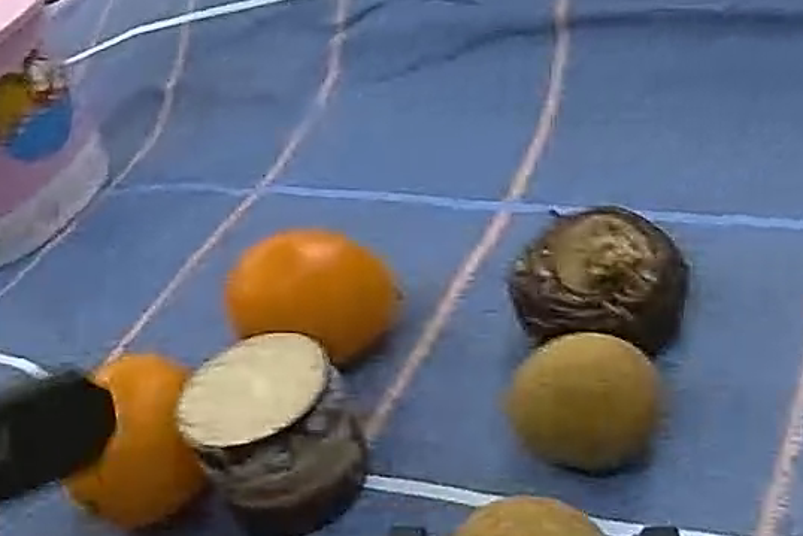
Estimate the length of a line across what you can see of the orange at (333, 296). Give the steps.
Actual span ≈ 4.0 cm
Edge pixels: (232, 270), (394, 313)
Apparent span = √((394 − 232)² + (313 − 270)²) = 168 px
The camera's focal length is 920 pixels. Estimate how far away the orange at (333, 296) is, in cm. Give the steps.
Distance = focal length × actual span ÷ apparent span = 920 × 4.0 ÷ 168 = 21.9 cm
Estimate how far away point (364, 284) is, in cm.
21.3
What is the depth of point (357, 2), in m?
0.314
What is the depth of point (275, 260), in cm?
21.0
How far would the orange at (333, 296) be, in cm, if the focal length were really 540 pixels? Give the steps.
Distance = focal length × actual span ÷ apparent span = 540 × 4.0 ÷ 168 = 12.9 cm
